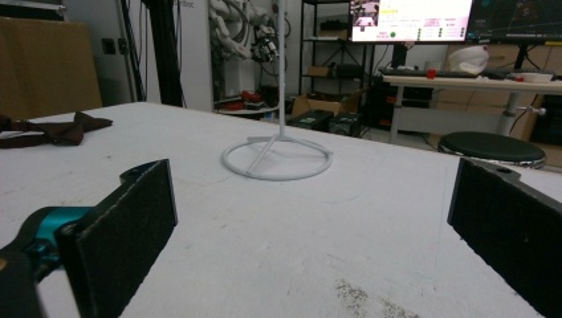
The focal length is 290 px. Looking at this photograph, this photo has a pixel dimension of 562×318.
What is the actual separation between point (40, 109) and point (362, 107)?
2667 mm

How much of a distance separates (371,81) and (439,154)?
9.285 ft

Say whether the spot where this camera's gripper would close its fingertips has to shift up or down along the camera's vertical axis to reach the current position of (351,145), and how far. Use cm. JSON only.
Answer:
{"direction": "up", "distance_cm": 2.6}

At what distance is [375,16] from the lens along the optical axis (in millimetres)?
1575

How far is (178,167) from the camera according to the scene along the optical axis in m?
0.33

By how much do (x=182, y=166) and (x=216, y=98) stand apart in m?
3.00

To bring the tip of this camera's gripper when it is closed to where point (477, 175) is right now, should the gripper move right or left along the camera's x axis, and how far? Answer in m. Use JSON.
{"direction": "right", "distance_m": 0.045}

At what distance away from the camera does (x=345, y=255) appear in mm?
198

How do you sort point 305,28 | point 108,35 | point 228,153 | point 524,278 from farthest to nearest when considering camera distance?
point 305,28, point 108,35, point 228,153, point 524,278

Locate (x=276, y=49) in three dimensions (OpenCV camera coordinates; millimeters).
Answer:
(-54, -1237, 3274)

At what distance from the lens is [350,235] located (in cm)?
21.9

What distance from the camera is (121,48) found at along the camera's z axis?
207.9 cm

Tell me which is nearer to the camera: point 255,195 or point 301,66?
point 255,195

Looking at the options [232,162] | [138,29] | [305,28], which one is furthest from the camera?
[305,28]

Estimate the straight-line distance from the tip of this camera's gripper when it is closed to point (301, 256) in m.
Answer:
0.10

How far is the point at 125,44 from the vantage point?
2.05m

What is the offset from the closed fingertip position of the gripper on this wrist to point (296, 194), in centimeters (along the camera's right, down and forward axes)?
(0.6, 2.8, 16.5)

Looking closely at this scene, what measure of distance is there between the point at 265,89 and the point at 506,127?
259.8 cm

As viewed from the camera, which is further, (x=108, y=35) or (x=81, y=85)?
(x=108, y=35)

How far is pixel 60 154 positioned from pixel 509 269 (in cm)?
45.2

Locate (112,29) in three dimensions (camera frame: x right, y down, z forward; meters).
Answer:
(-1.211, -0.922, 2.048)

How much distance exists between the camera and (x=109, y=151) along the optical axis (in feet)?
1.23

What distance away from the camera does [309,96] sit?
3.04 m

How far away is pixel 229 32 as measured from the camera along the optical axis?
3.13 m

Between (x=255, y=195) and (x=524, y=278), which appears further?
(x=255, y=195)

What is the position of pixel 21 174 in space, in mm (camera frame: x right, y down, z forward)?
(-281, 17, 310)

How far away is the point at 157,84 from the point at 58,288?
1.98 m
